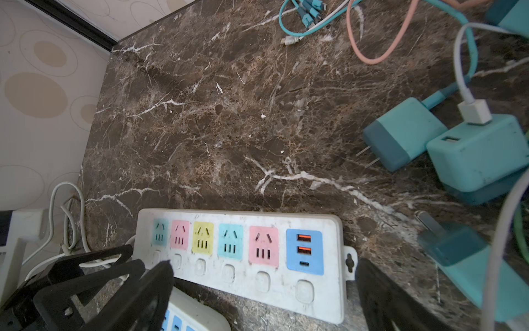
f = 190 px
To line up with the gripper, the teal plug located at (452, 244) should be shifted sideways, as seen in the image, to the left.
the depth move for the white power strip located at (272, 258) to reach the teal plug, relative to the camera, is closer
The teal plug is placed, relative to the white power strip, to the right in this shot.
